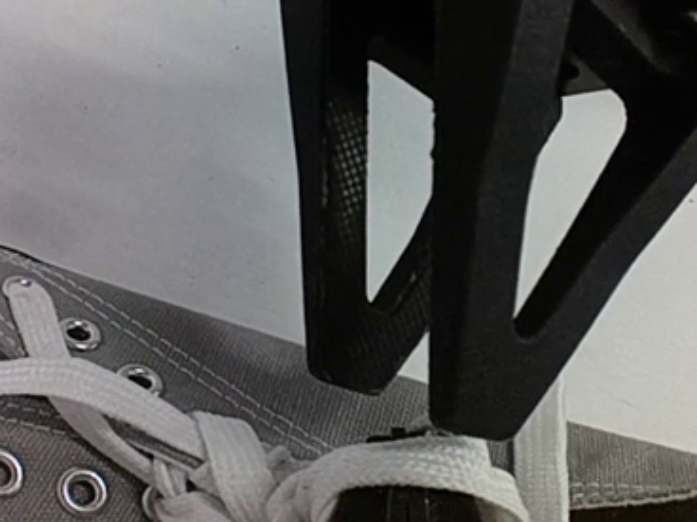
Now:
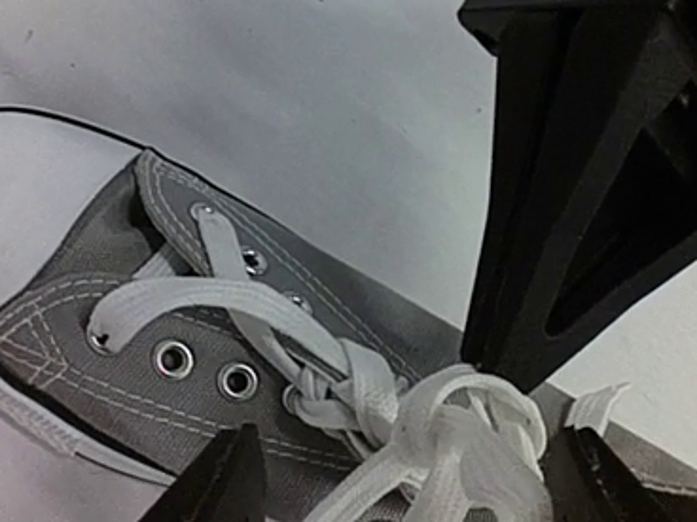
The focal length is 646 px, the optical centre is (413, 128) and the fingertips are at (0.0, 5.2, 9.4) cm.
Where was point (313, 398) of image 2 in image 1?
[173, 495]
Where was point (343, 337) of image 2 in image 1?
[199, 411]
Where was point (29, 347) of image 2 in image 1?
out of view
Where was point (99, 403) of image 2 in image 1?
out of view
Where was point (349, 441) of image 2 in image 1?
out of view
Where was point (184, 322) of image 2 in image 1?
[6, 425]
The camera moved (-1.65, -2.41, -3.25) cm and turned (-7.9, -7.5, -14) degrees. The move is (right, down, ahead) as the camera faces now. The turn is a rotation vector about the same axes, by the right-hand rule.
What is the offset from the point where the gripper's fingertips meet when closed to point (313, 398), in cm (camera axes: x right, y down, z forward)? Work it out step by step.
Same point in image 1: (173, 495)
Lens distortion: too large to triangulate
Depth ~ 13.1 cm
Right of the camera ~ -2.2 cm
Down from the camera ~ 5.9 cm
From the fingertips = (right, down, depth) - fingertips = (-2.2, 5.9, 13.1) - (0.0, 5.2, 9.4) = (-2.2, 0.7, 3.7) cm
Between the fingers? no
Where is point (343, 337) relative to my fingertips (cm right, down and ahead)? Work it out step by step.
Same point in image 1: (199, 411)
Lens distortion: too large to triangulate
Depth ~ 15.1 cm
Right of the camera ~ -1.7 cm
Down from the camera ~ 5.1 cm
From the fingertips = (right, down, depth) - fingertips = (-1.7, 5.1, 15.1) - (0.0, 5.2, 9.4) = (-1.7, -0.1, 5.7) cm
Between the fingers? no
